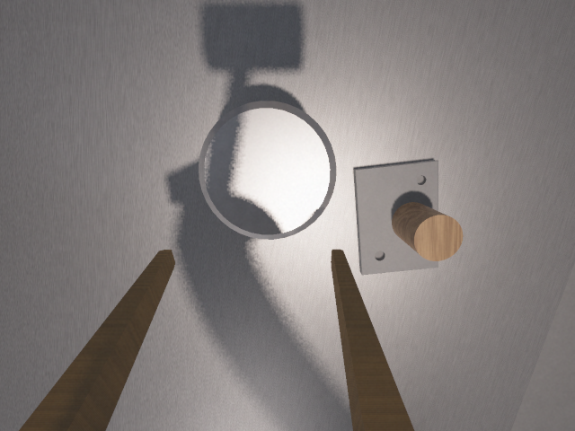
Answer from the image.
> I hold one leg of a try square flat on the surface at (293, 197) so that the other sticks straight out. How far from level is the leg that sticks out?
~90°
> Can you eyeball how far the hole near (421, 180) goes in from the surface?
~0.5 centimeters
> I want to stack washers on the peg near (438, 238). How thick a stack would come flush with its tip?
~5.0 centimeters
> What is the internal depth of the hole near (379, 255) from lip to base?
~0.5 centimeters
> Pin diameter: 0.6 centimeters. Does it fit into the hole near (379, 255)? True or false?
true
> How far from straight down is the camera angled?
~13°
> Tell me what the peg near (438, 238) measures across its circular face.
~3.5 centimeters
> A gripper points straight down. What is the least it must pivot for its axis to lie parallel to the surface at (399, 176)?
~90°
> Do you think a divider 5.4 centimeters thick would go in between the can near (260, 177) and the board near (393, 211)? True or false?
false
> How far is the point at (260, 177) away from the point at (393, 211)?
~15.1 centimeters
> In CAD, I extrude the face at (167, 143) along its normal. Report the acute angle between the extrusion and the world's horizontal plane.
~90°
